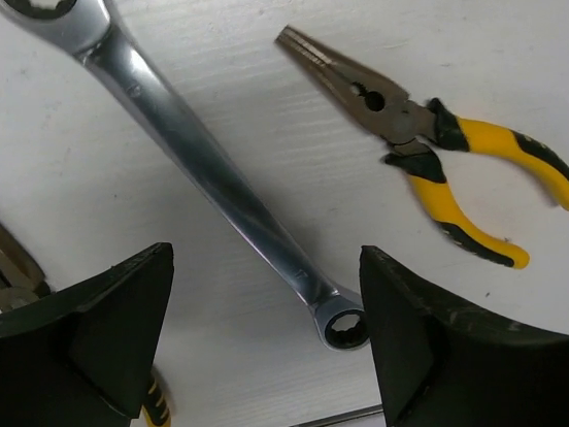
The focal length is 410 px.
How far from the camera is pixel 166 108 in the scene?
159 mm

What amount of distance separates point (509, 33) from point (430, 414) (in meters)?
0.161

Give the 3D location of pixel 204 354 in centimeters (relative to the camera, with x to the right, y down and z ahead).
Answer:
(-4.3, 7.6, 21.8)

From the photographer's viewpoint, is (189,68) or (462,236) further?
(462,236)

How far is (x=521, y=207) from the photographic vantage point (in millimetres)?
207

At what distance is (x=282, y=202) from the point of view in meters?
0.187

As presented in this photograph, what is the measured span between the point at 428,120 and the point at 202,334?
15.2 cm

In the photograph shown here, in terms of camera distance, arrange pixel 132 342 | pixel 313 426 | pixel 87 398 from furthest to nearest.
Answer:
pixel 313 426 > pixel 132 342 > pixel 87 398

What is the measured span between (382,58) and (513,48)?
0.058 metres

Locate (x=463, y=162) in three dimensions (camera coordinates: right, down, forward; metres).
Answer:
(0.085, -0.024, 0.192)

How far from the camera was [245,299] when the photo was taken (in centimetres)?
20.7

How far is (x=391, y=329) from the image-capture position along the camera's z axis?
10.6 centimetres

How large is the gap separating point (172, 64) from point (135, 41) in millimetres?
15

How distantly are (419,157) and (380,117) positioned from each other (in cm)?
2.5

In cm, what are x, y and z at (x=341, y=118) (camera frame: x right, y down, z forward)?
(2.5, -4.1, 17.5)

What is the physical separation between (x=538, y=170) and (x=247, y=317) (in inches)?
6.15

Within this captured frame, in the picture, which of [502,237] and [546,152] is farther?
[502,237]

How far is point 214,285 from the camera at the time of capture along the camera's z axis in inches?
7.91

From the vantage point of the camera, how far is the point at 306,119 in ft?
0.566

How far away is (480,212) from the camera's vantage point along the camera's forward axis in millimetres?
205

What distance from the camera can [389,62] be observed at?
167mm

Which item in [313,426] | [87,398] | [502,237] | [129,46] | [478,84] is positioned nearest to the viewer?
[87,398]

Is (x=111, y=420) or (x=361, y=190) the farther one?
(x=361, y=190)
